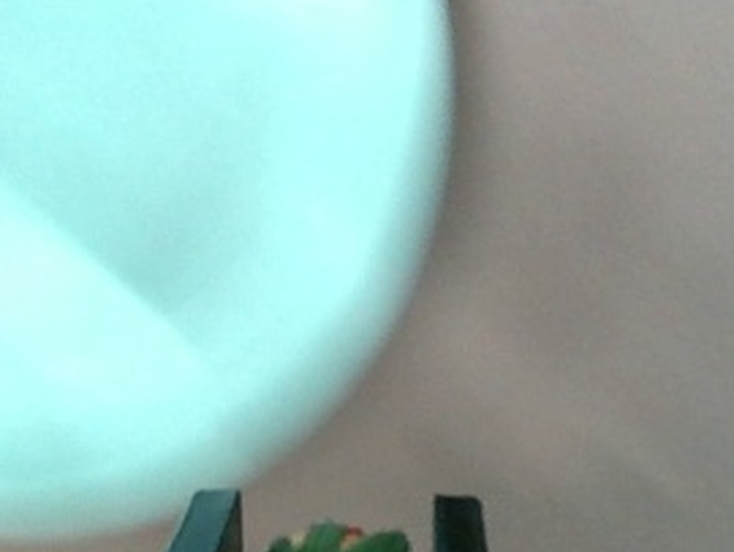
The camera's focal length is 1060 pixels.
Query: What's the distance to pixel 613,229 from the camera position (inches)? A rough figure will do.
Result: About 9 in.
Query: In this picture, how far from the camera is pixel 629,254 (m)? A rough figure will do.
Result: That's 0.22 m.
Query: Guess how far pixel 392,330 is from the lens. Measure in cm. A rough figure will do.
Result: Pixel 392,330 sits about 23 cm away.
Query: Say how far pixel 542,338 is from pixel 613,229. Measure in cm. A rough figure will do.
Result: Around 3 cm, point to point.
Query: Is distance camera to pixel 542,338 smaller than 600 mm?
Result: Yes.
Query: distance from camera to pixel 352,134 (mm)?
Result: Around 209 mm.
